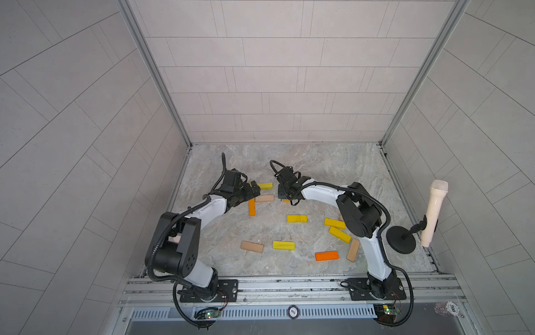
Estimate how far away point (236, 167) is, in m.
1.121
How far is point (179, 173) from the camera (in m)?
1.143
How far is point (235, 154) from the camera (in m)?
1.177
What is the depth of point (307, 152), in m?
1.201
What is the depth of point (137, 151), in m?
0.824
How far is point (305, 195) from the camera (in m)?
0.711
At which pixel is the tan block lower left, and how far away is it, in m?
(250, 246), 0.845 m
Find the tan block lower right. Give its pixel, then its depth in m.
(353, 249), 0.836 m
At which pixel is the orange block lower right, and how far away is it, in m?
(319, 256), 0.825 m
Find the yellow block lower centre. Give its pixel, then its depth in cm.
(289, 245), 84.8 cm
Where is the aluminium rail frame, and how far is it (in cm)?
(334, 291), 76.0 cm
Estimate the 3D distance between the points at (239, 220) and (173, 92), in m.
0.688
